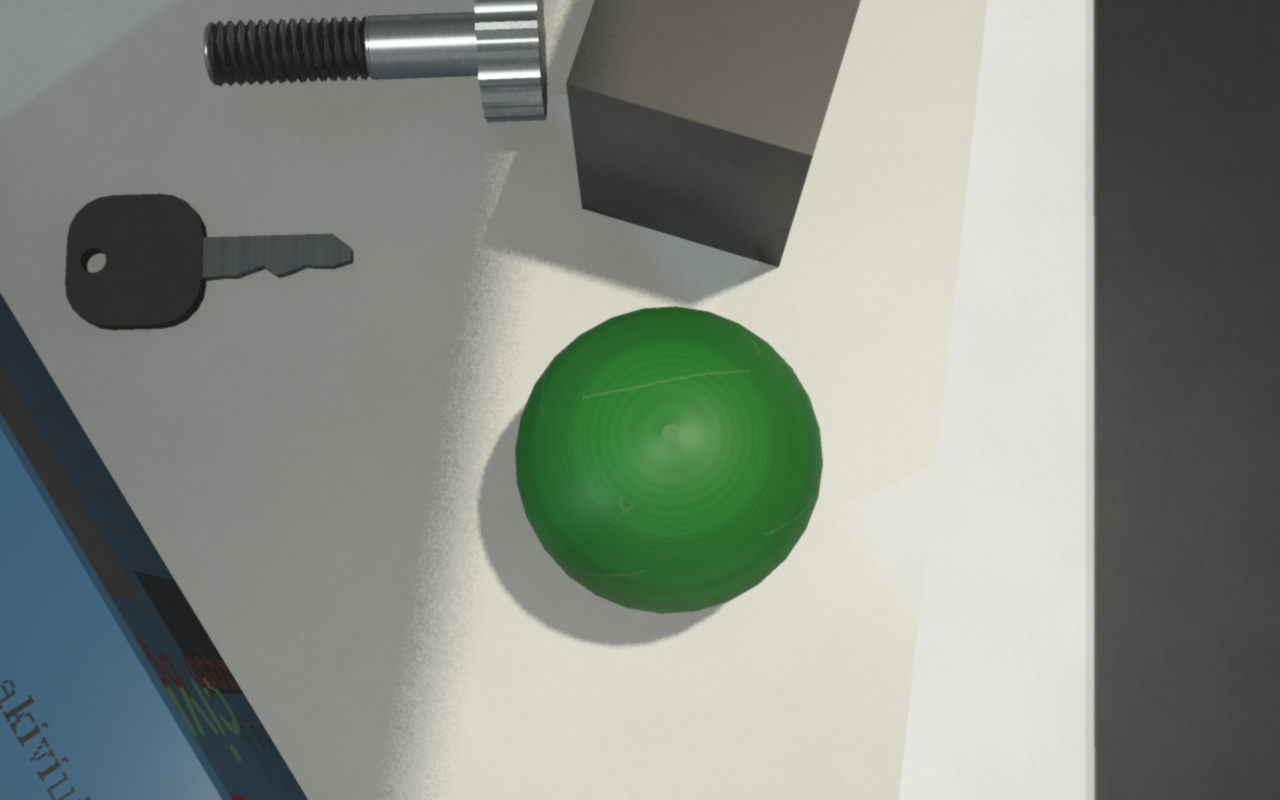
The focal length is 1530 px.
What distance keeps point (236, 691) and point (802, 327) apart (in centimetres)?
10.2

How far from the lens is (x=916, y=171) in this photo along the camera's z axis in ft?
0.805

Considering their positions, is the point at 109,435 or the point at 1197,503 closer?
the point at 109,435

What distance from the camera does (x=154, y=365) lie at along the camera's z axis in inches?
9.43

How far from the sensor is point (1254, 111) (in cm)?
126.9

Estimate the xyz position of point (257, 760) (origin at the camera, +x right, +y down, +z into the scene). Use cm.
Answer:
(-5.3, 5.0, 21.2)

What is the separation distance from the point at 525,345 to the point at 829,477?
52 millimetres

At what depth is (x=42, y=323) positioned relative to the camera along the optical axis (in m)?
0.241

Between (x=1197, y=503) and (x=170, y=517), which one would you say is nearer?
(x=170, y=517)

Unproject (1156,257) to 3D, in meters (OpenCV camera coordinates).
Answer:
(0.420, -0.116, 1.245)

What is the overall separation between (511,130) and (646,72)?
5.6 centimetres

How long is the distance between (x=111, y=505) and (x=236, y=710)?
0.035 metres

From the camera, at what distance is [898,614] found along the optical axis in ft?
0.760

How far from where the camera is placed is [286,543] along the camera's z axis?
9.21 inches

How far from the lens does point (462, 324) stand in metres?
0.241

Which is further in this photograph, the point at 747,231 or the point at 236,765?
the point at 747,231

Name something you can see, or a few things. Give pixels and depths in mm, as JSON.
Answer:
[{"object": "ball", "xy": [668, 459], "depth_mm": 193}, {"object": "key", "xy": [170, 260], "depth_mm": 240}]

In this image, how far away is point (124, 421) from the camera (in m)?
0.238
